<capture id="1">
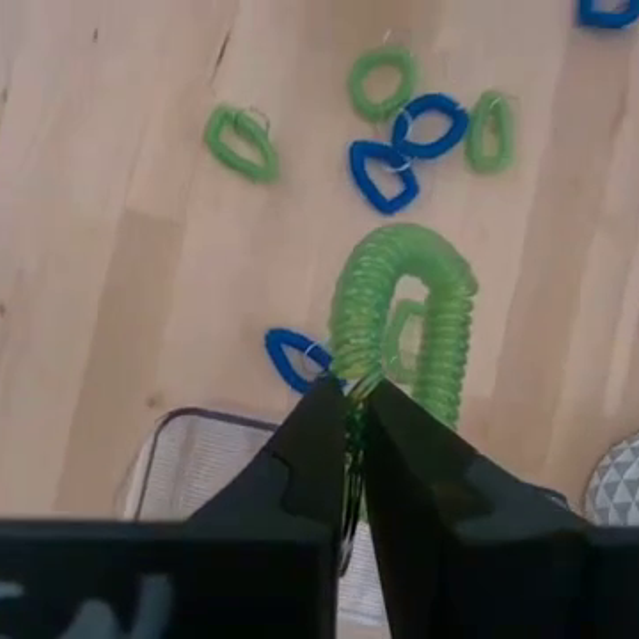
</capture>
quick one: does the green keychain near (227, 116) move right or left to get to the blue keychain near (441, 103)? Right
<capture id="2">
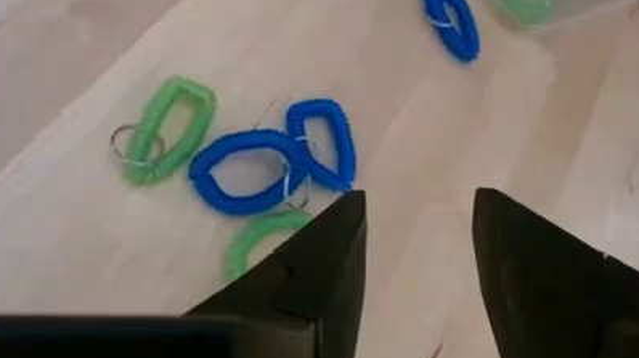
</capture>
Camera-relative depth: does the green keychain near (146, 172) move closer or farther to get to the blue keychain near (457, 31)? Farther
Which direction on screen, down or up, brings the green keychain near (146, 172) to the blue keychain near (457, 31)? Up
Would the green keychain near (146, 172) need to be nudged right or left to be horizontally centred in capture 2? Right
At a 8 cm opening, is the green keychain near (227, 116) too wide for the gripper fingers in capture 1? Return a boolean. False
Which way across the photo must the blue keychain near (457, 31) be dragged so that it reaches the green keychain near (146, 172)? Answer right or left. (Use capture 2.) Left
